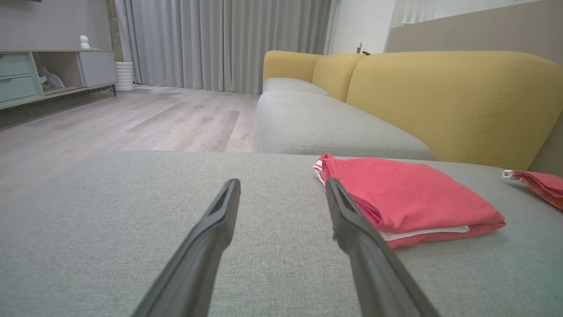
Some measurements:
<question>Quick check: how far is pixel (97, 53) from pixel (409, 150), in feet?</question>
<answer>9.3 ft</answer>
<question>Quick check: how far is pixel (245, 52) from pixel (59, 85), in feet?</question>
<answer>7.6 ft</answer>
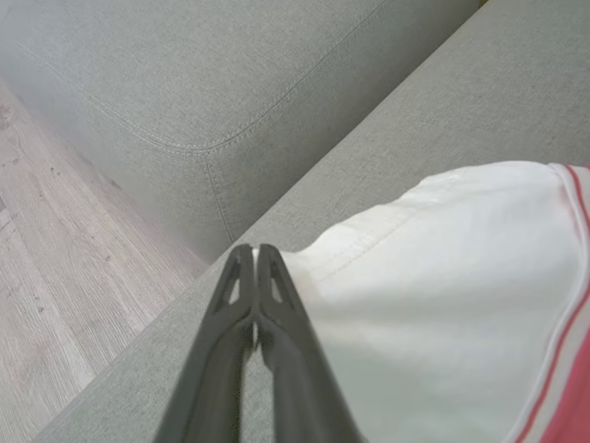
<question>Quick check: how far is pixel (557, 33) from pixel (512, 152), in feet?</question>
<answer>0.5 ft</answer>
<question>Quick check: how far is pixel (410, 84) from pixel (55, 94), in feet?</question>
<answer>1.5 ft</answer>
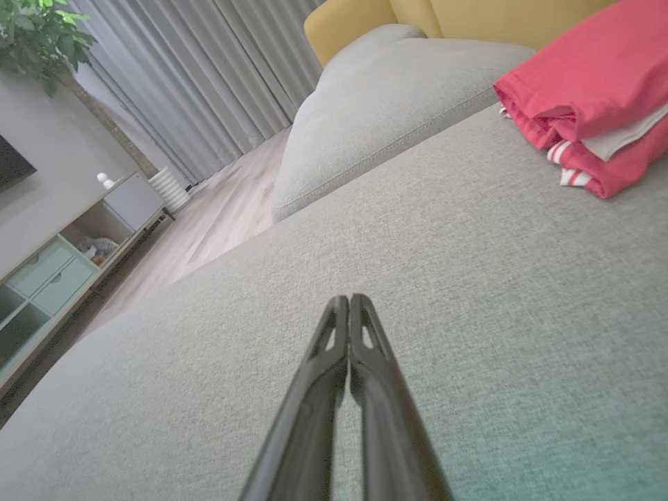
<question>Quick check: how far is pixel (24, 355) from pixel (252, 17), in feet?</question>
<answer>10.3 ft</answer>
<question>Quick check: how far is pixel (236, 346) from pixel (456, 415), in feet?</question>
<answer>0.6 ft</answer>
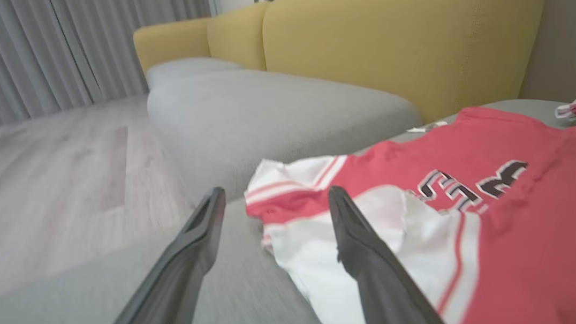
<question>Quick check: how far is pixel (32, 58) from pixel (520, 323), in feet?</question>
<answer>12.4 ft</answer>
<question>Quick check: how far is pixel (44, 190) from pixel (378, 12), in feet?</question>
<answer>5.1 ft</answer>
